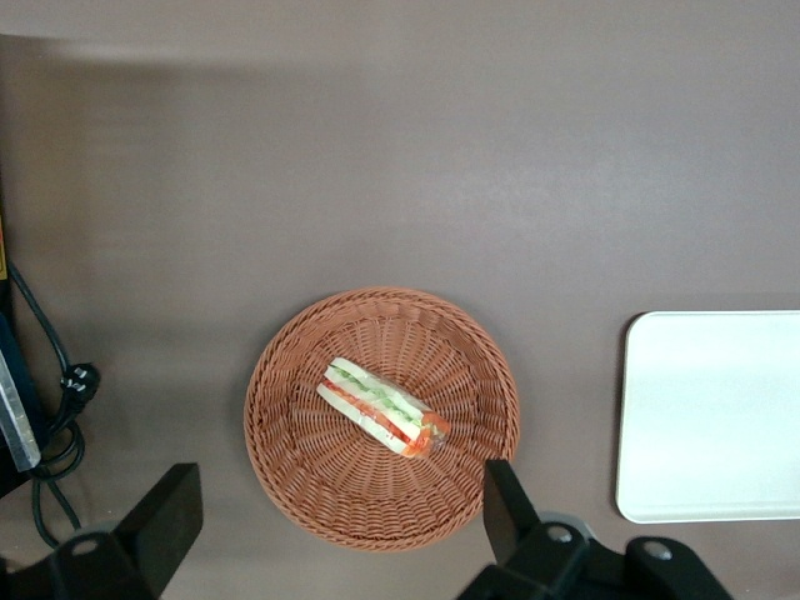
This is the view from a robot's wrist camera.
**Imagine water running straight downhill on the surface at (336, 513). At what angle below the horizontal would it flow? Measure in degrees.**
Approximately 60 degrees

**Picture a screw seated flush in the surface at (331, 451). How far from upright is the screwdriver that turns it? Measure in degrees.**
Approximately 3 degrees

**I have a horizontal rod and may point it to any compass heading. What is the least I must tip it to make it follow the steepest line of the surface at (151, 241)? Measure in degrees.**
Approximately 0 degrees

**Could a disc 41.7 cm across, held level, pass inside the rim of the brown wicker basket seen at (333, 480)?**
No

